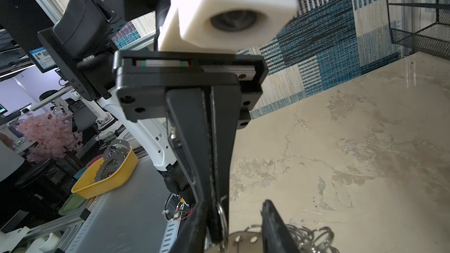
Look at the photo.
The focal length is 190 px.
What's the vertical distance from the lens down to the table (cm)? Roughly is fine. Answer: 38 centimeters
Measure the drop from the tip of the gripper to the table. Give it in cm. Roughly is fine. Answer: 30 centimeters
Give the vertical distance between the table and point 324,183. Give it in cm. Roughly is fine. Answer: 0 centimeters
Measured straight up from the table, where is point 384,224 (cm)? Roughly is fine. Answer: 0 centimeters
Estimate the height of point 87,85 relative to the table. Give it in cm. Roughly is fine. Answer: 37 centimeters
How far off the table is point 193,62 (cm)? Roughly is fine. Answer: 36 centimeters
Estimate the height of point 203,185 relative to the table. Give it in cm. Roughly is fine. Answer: 31 centimeters
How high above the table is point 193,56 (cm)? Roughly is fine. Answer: 36 centimeters
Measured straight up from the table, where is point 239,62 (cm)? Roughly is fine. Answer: 34 centimeters
